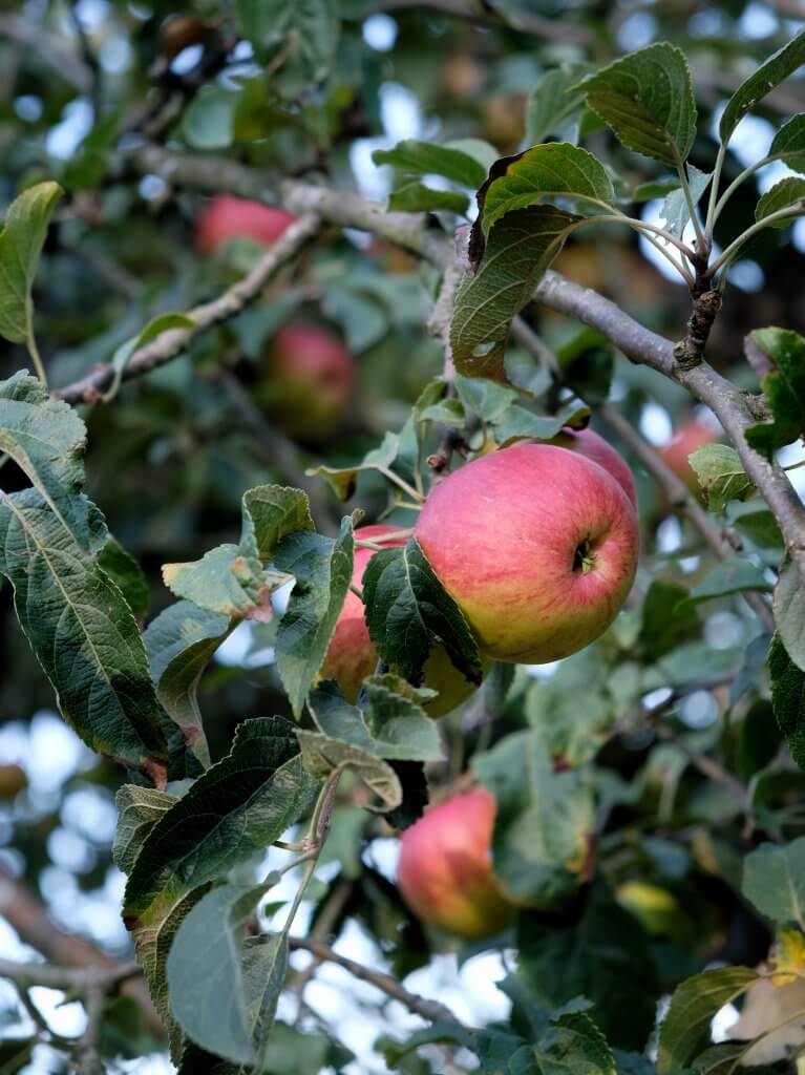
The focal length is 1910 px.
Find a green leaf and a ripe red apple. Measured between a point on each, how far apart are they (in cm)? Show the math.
Green leaf: at (311, 605), depth ≈ 60.8 cm
Ripe red apple: at (532, 550), depth ≈ 63.0 cm
Offset in the image plane ≈ 7.4 cm
Depth offset = 63.0 − 60.8 = 2.2 cm
Straight-line distance = √(offset in the image plane² + depth offset²) = √(7.4² + 2.2²) = 7.7 cm
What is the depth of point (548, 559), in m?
0.631
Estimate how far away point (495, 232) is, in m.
0.638
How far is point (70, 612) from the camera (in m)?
0.628
